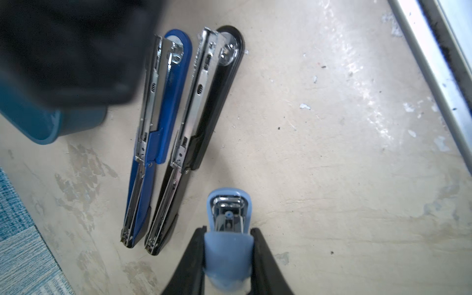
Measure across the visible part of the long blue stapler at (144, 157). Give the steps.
Physical size ≈ 28.5 cm
Edges: (123, 243), (176, 29)
Size in the image = sqrt((176 - 123)^2 + (243 - 29)^2) = 220 px
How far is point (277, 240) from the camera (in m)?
0.198
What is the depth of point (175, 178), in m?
0.199
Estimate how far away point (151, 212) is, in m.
0.257
